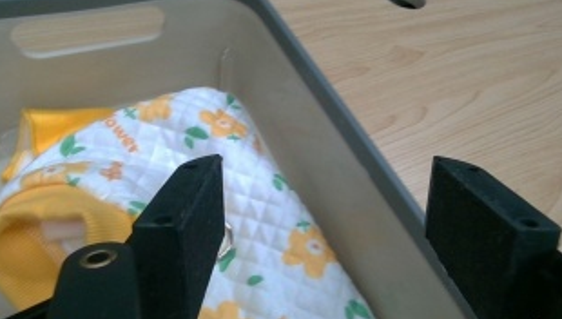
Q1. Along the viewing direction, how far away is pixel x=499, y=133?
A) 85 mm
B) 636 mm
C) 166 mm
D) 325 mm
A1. D

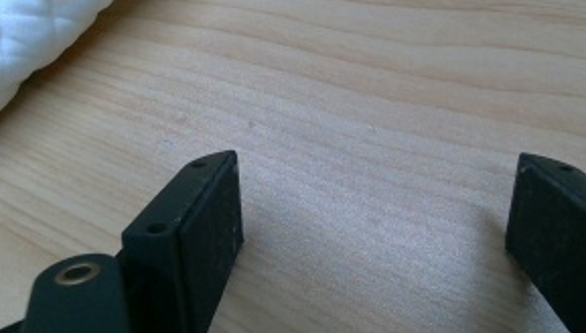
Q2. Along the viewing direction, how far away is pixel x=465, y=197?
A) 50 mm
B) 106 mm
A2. B

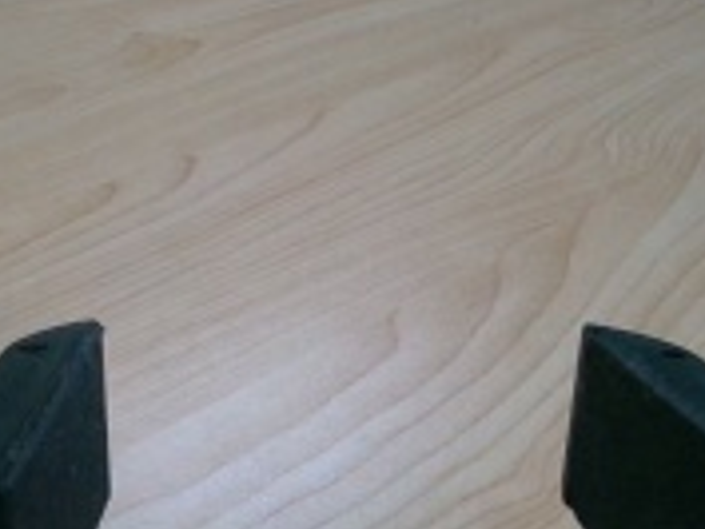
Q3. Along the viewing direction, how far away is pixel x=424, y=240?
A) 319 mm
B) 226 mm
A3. A

